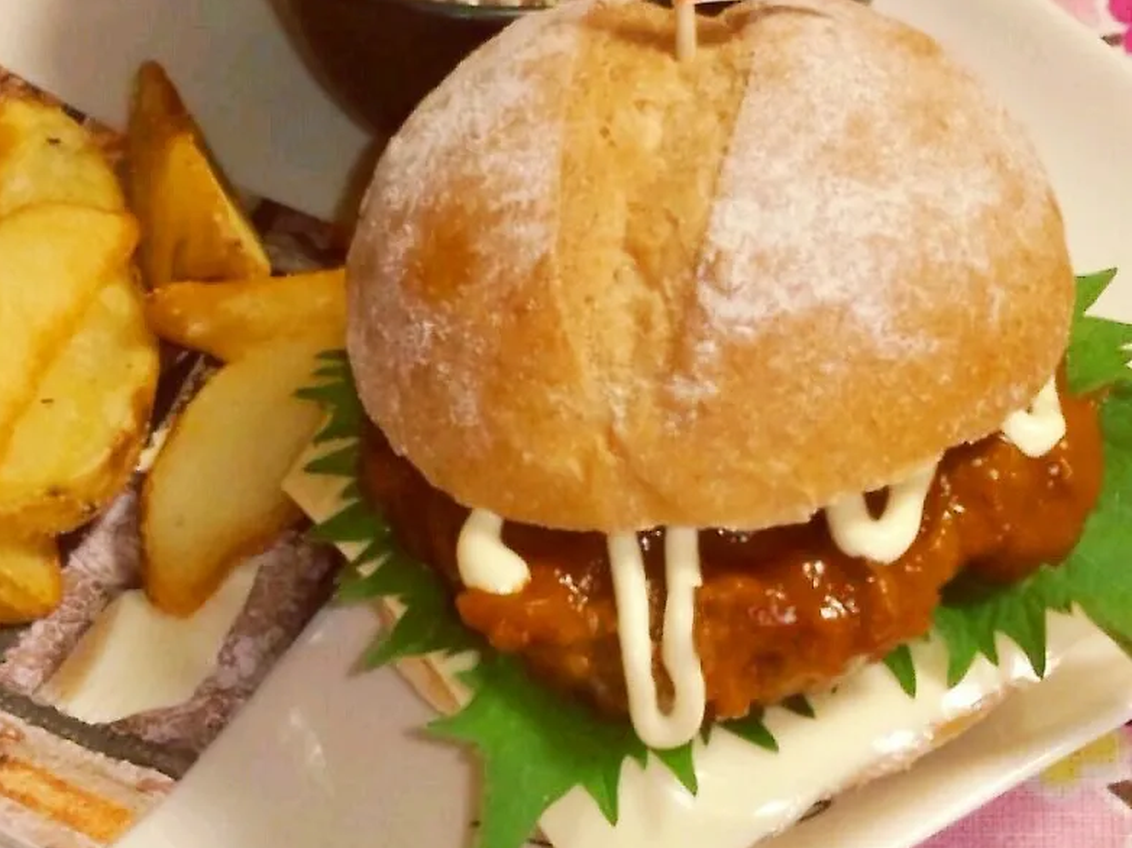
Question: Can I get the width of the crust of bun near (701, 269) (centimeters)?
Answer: 9.0 centimeters

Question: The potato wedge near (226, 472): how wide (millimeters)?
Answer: 21 millimeters

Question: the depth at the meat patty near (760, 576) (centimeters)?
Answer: 33.1 centimeters

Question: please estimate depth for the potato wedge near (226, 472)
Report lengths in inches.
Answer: 14.6 inches

